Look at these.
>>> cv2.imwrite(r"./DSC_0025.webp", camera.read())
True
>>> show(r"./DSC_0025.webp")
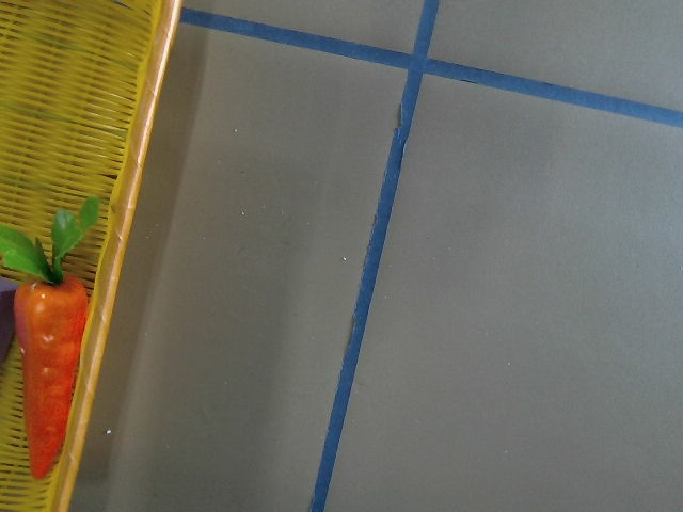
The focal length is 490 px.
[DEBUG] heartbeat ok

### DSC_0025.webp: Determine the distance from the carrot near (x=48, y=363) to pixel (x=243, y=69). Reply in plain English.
Roughly 22.9cm in a straight line.

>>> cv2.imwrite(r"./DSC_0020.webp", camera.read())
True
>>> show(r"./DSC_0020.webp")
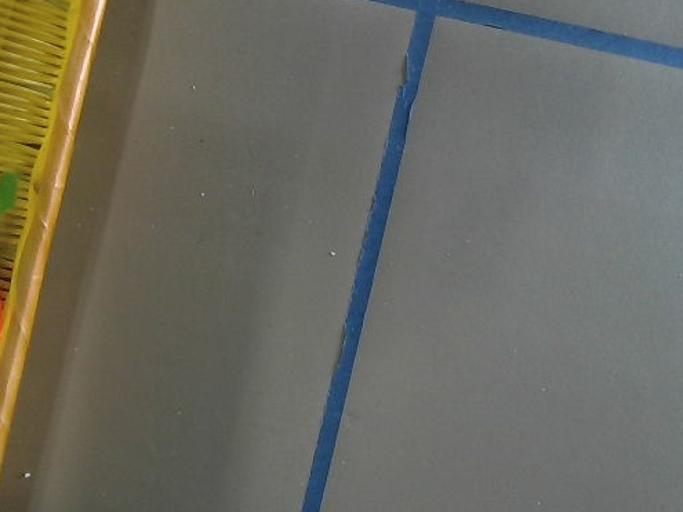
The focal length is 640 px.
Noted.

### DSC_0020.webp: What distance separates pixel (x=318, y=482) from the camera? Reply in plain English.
35.4cm from the camera.

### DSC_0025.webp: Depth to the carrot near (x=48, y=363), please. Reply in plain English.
31.3cm, roughly.

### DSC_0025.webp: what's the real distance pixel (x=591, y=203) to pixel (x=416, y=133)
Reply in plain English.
approx 12.7cm

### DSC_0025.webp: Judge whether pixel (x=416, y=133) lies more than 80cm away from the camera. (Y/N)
N

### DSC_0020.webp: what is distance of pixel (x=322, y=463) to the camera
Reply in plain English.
It's about 35.3cm away.

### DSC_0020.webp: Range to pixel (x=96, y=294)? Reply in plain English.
I'd say 34.5cm.

